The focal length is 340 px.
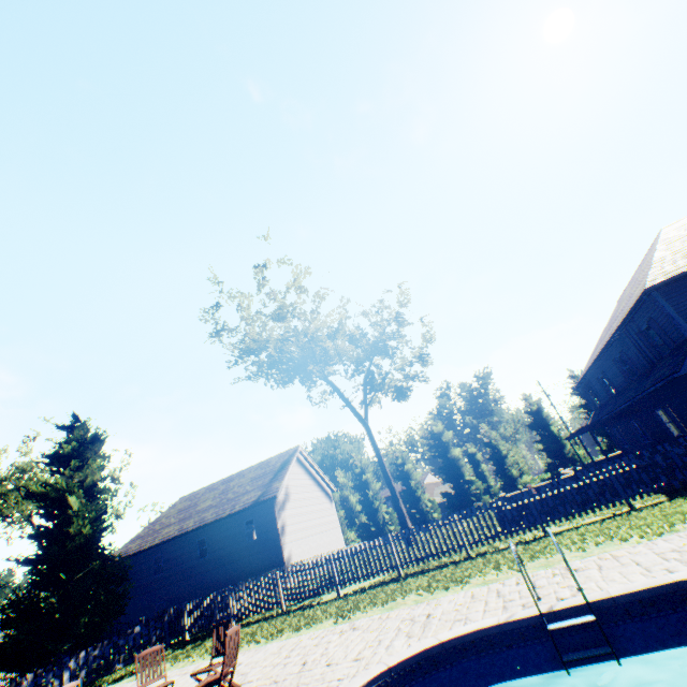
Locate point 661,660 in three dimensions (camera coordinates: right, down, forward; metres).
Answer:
(4.30, 4.29, 4.64)

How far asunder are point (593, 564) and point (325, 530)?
28785 mm

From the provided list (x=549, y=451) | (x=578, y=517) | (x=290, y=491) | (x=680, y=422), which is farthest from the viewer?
(x=549, y=451)

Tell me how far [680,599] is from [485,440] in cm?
3808

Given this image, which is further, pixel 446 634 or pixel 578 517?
pixel 578 517

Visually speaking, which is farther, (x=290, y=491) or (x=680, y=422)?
(x=290, y=491)

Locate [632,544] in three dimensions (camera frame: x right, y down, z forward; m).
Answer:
(6.10, 4.24, 7.24)

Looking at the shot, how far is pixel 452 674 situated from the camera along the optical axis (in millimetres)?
5355

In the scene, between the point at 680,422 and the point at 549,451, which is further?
the point at 549,451

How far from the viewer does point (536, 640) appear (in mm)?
5227

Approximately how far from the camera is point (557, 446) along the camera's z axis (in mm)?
36156

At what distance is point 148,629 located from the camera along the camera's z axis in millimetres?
16375

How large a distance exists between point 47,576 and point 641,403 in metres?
33.2

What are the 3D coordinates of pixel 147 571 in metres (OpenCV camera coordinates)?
(-17.05, 19.85, 29.89)

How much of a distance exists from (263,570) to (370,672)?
2437 cm

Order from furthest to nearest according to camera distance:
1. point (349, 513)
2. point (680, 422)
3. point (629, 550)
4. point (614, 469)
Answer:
1. point (349, 513)
2. point (680, 422)
3. point (614, 469)
4. point (629, 550)

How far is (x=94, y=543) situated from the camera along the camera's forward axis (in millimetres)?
17250

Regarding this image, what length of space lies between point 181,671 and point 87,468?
12.6 meters

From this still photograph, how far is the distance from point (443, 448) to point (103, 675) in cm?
3476

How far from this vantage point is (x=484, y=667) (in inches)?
210

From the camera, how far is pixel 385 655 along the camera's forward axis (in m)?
5.81

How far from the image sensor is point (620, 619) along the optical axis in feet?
16.1

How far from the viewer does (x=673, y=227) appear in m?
19.3
